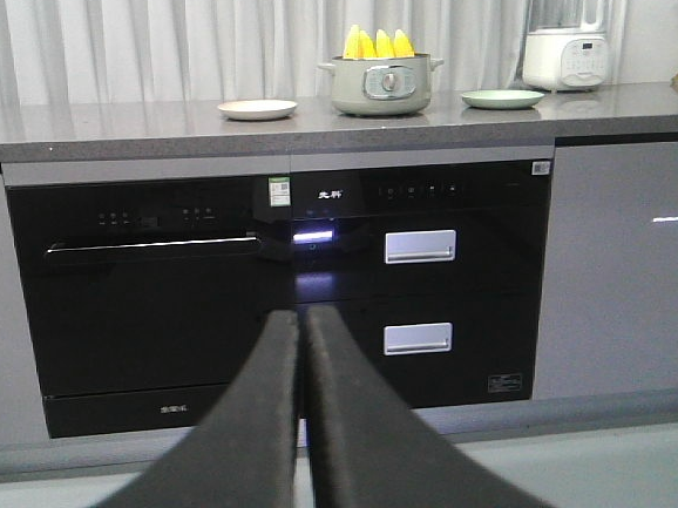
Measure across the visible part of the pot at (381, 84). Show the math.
Actual span ~ 22.9 cm
Endpoints: (331, 86), (430, 83)
Span in the image = sqrt((430 - 331)**2 + (86 - 83)**2) = 99 px
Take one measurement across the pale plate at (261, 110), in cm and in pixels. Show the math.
Actual span ~ 17.5 cm
Endpoints: (219, 110), (293, 110)
Span in the image = 293 - 219 = 74 px
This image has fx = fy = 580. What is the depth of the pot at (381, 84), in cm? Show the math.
Distance = focal length * actual span / span in the image = 580 * 22.9 / 99 = 134.2 cm
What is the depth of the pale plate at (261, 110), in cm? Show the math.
Distance = focal length * actual span / span in the image = 580 * 17.5 / 74 = 137.2 cm
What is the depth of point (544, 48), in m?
1.699
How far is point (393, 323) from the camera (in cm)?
138.9
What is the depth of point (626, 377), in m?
1.493
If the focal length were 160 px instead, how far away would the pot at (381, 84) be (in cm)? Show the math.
Distance = focal length * actual span / span in the image = 160 * 22.9 / 99 = 37.0 cm
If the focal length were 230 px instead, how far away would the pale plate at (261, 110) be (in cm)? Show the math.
Distance = focal length * actual span / span in the image = 230 * 17.5 / 74 = 54.4 cm
